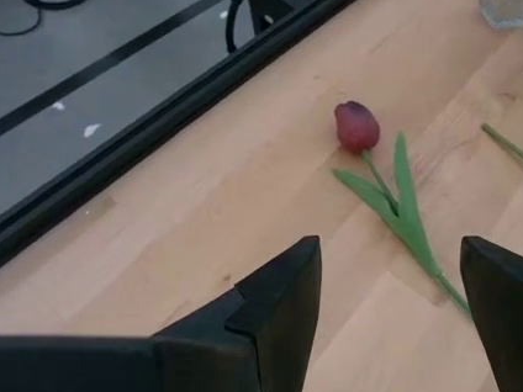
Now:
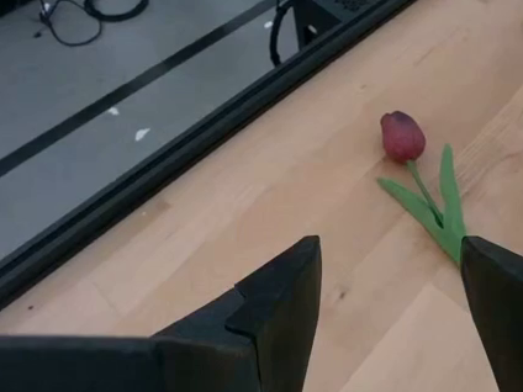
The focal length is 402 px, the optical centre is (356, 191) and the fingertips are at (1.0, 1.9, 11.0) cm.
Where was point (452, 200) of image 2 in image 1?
[406, 189]
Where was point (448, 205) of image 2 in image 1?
[403, 193]
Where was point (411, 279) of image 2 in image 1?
[369, 268]
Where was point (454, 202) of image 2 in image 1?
[409, 191]
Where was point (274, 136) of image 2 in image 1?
[226, 128]
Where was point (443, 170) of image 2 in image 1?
[397, 159]
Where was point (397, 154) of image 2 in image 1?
[353, 144]
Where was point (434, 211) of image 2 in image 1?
[390, 200]
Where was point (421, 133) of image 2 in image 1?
[375, 123]
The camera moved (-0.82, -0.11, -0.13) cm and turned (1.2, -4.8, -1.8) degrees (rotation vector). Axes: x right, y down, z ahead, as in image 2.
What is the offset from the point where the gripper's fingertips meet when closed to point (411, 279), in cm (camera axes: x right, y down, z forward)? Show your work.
In image 1: (369, 268)
Lens distortion: small
Without the rotation = (369, 268) rotated by (-1.2, 4.8, 1.8) degrees = (400, 278)
Shift in x = 400 - 411 = -11 px
Pixels from centre = 400 - 356 = 44 px
Depth = (focal length × move right - pixels from centre × move ahead) / shift = (402 × (-0.82) - 44 × (-0.13)) / (-11) = (-329.64 - (-5.72)) / (-11) = -323.92 / (-11) = 29.4 cm
Right of the camera = (x - centre x) × depth / focal length = (411 - 356) × 29.4 / 402 = 4.0 cm
Down from the camera = (y - centre y) × depth / focal length = (279 - 191) × 29.4 / 402 = 6.4 cm
Offset = (right, down, depth) - fingertips = (4.0, 6.4, 29.4) - (1.0, 1.9, 11.0) = (3.0, 4.5, 18.4) cm
If I closed now, would that point be between the fingertips? no
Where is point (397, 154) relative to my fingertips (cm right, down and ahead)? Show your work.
In image 1: (353, 144)
Lens distortion: small
Without the rotation = (353, 144) rotated by (-1.2, 4.8, 1.8) degrees = (388, 153)
Shift in x = 388 - 397 = -9 px, too small to triangulate
Depth by eye ≈ 32.5 cm
Right of the camera = (x - centre x) × depth / focal length = (397 - 356) × 32.5 / 402 = 3.3 cm
Down from the camera = (y - centre y) × depth / focal length = (154 - 191) × 32.5 / 402 = -3.0 cm
Offset = (right, down, depth) - fingertips = (3.3, -3.0, 32.5) - (1.0, 1.9, 11.0) = (2.3, -4.9, 21.5) cm
If I closed now, would that point be between the fingertips? no
